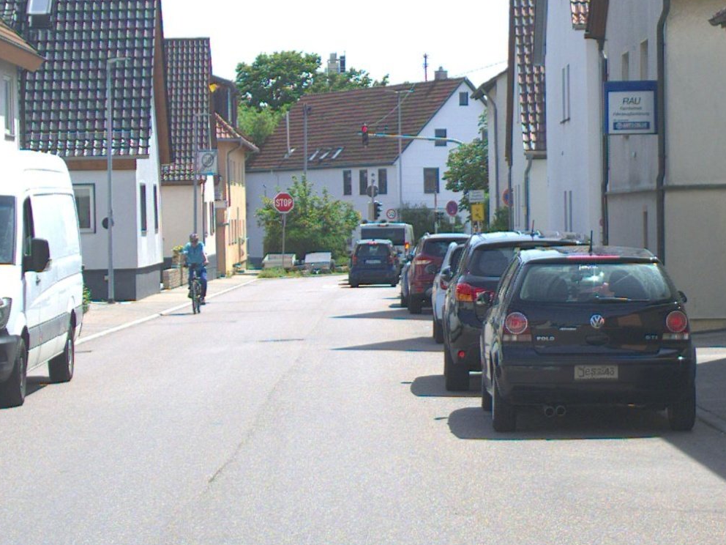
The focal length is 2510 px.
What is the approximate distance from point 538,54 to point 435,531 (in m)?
60.4

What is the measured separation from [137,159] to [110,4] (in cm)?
555

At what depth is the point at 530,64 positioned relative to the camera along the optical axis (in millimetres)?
73626

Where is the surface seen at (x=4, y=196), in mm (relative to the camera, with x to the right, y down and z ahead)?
(-3629, -761, 25351)

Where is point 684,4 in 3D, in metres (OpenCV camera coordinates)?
(4.73, -3.92, 36.99)

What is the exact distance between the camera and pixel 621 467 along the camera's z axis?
1662 cm

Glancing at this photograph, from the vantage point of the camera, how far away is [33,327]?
24.4 metres

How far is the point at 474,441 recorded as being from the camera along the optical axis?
61.7 feet

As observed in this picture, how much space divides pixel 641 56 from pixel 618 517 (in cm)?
2999

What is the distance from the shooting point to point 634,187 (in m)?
44.8

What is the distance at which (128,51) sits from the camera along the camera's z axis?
70.0 metres

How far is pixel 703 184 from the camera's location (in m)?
36.4

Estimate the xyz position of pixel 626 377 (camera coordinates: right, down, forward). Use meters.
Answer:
(2.05, 0.81, 19.52)

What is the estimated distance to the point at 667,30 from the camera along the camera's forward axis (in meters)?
38.8

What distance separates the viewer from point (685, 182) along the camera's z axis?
3653 cm

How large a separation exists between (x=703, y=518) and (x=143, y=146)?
2176 inches
